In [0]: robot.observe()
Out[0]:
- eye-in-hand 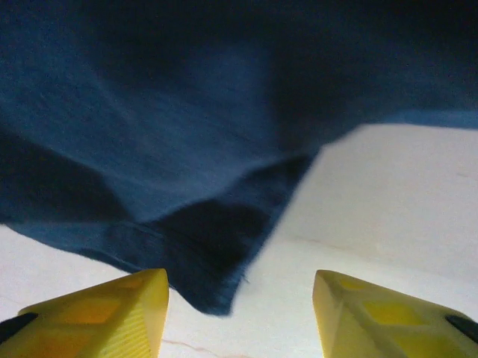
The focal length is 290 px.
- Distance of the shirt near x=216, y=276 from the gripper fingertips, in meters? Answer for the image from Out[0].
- around 0.025 metres
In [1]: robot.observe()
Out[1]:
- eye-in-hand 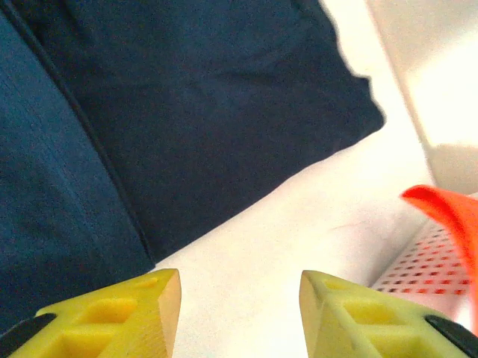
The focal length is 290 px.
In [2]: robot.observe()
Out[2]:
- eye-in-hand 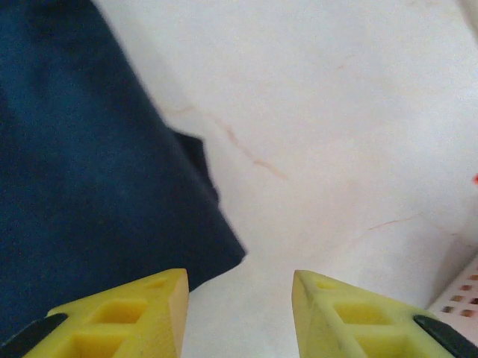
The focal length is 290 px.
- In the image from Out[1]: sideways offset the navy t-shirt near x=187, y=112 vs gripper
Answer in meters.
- 0.037 metres to the left
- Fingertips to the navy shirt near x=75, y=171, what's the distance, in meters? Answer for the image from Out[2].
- around 0.092 metres
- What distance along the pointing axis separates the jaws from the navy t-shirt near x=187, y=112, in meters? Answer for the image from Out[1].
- around 0.133 metres
